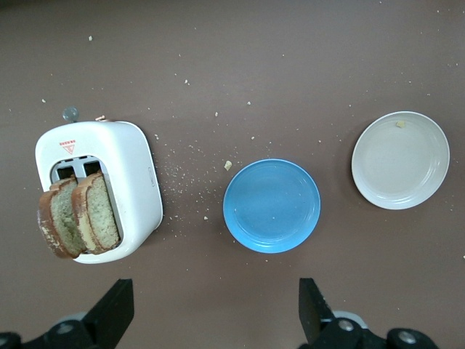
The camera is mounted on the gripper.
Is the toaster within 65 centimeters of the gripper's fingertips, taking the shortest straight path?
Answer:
yes
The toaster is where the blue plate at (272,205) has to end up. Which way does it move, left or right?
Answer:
left
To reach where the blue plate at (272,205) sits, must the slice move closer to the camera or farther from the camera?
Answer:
farther
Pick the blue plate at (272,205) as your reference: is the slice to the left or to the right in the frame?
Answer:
left
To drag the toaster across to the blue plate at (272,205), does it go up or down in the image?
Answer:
down
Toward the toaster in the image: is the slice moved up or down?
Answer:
up
